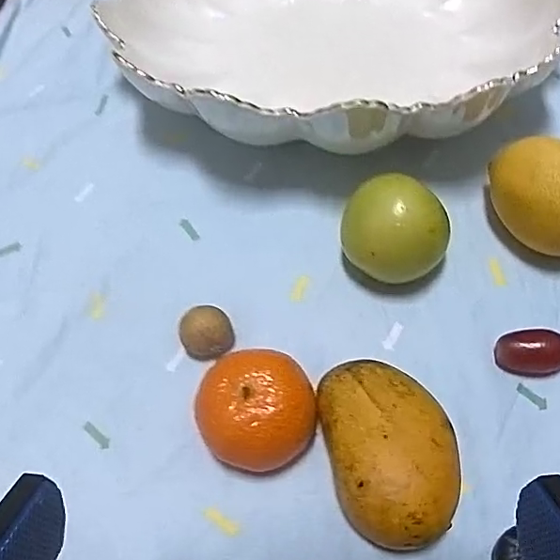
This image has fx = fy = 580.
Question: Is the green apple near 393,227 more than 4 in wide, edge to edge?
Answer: no

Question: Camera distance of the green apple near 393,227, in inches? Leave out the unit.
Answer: 9.3

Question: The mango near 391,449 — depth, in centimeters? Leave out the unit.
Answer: 19.8

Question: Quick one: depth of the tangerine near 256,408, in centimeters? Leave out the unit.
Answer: 20.8

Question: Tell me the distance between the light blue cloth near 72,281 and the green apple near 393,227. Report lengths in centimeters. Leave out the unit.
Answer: 16.0

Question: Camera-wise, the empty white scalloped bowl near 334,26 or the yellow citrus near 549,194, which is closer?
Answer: yellow citrus

